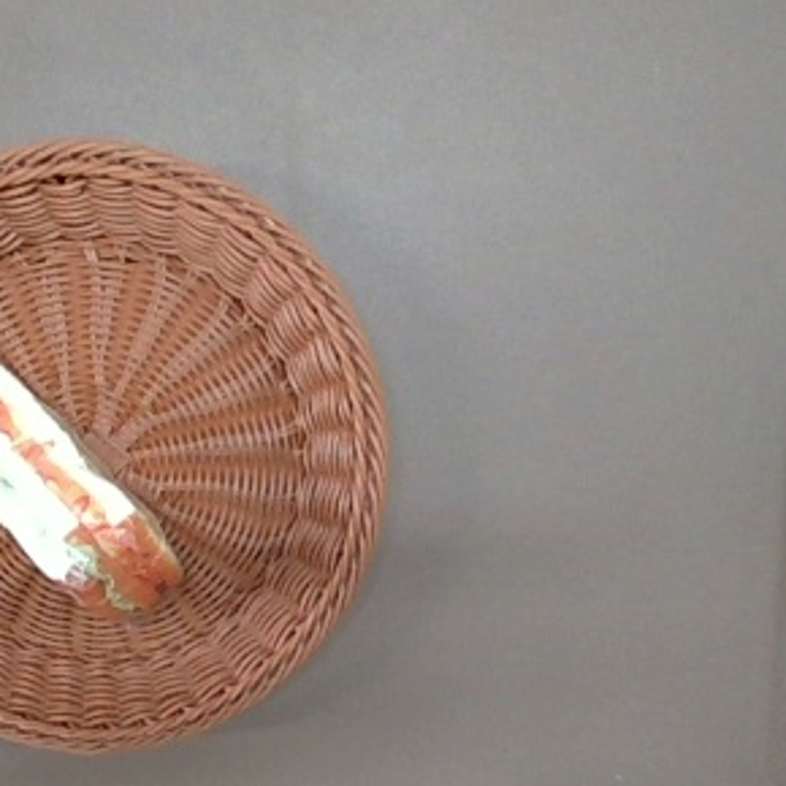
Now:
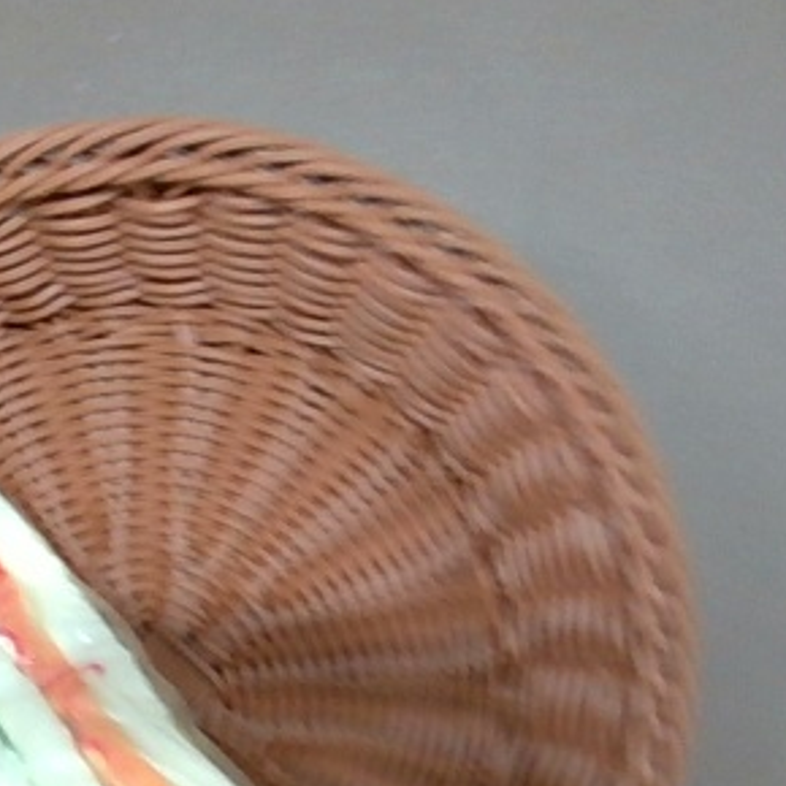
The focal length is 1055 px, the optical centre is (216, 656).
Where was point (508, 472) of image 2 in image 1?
[279, 320]
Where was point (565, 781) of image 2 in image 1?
[329, 497]
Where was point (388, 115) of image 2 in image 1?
[197, 109]
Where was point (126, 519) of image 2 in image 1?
[67, 367]
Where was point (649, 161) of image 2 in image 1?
[354, 122]
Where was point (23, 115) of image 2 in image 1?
out of view
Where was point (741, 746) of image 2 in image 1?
[449, 475]
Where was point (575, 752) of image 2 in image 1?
[332, 478]
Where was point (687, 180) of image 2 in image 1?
[378, 132]
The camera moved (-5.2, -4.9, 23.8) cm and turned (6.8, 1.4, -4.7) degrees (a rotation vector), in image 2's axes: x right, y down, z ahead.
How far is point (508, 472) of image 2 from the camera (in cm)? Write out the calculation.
In image 1: (279, 320)
Lens distortion: small
Corrected for the turn = (279, 320) rotated by (-6.8, -1.4, 4.7) degrees = (273, 459)
Shift in x = 273 - 508 = -235 px
Pixels from centre = 273 - 216 = 57 px
Depth = (focal length * move right - pixels from centre * move ahead) / shift = (1055 * (-5.2) - 57 * 23.8) / (-235) = (-5486 - 1356.6) / (-235) = -6842.6 / (-235) = 29.1 cm
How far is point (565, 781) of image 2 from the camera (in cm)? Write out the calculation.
In image 1: (329, 497)
Lens distortion: small
Corrected for the turn = (329, 497) rotated by (-6.8, -1.4, 4.7) degrees = (309, 632)
Shift in x = 309 - 565 = -256 px
Pixels from centre = 309 - 216 = 93 px
Depth = (focal length * move right - pixels from centre * move ahead) / shift = (1055 * (-5.2) - 93 * 23.8) / (-256) = (-5486 - 2213.4) / (-256) = -7699.4 / (-256) = 30.1 cm
